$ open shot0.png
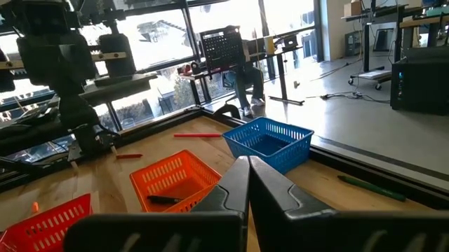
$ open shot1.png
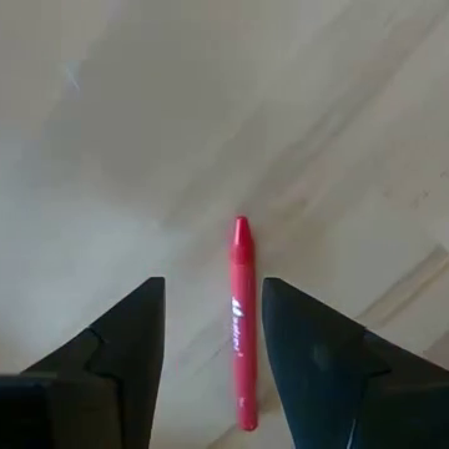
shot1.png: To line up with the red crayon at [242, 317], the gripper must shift right.
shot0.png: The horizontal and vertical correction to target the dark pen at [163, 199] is 12.5 cm to the left and 19.9 cm down.
